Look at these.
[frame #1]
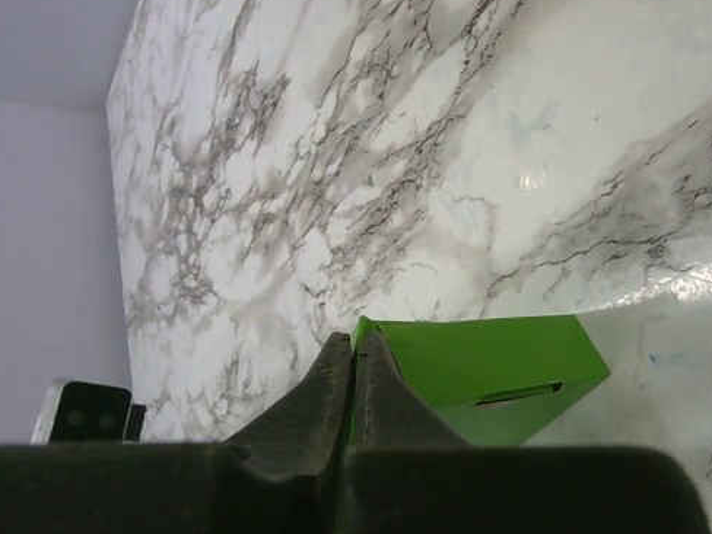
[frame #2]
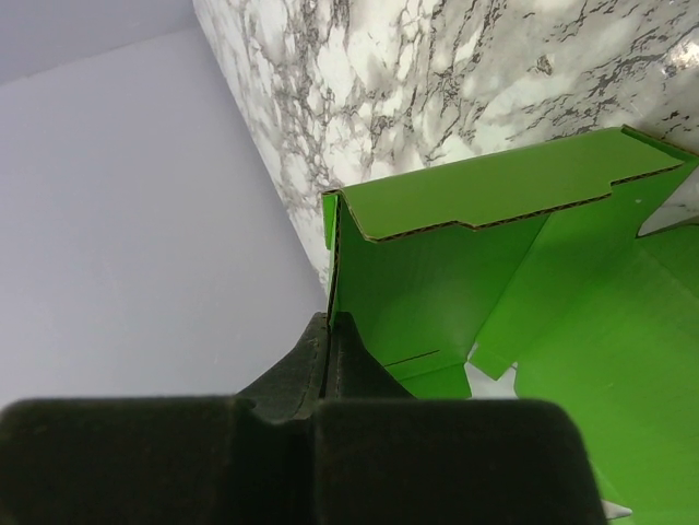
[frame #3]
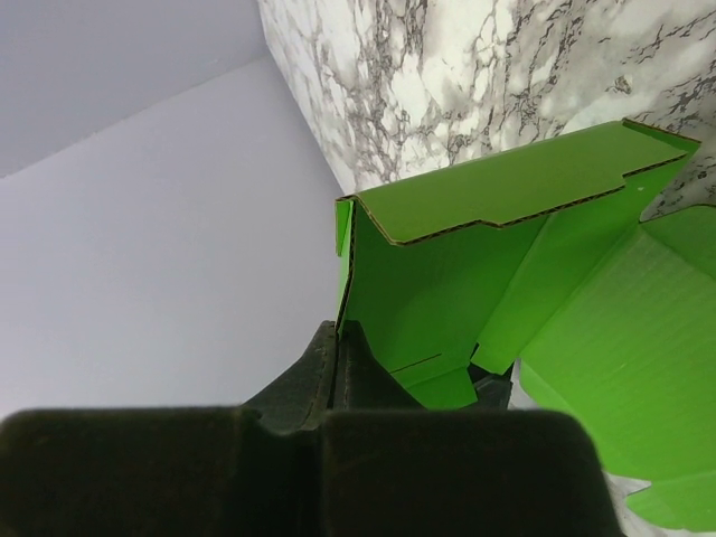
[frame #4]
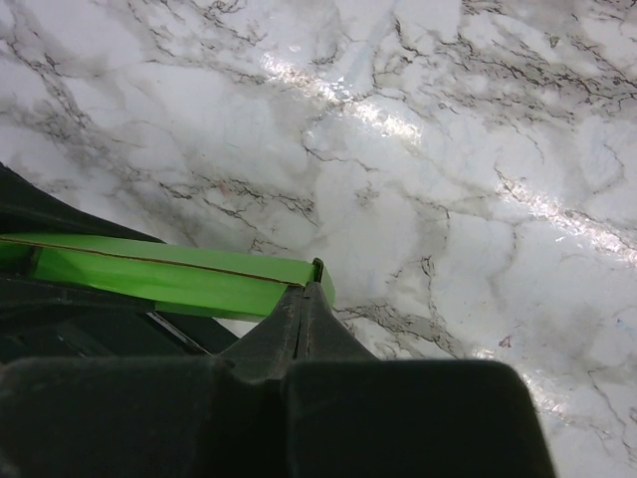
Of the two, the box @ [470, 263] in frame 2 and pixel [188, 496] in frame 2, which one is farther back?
box @ [470, 263] in frame 2
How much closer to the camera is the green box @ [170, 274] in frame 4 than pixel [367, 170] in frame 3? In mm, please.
365
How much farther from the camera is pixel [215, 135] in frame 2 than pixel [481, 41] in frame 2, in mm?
586
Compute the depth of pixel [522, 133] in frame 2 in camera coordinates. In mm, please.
156
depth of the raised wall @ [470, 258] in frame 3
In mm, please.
148
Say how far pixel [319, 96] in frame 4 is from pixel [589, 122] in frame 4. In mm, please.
164
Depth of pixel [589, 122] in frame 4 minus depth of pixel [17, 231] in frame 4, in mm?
62
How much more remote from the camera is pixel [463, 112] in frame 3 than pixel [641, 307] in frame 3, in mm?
83
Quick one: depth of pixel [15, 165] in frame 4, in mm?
339
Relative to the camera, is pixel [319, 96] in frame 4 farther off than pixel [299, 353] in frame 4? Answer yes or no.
Yes
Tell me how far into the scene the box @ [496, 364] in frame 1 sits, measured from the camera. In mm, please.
161
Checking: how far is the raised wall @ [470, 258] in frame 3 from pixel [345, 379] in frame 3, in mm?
74
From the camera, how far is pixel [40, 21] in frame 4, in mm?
317
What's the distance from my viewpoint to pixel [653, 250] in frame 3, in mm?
153
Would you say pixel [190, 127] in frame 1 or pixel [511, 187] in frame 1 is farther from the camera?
pixel [190, 127] in frame 1
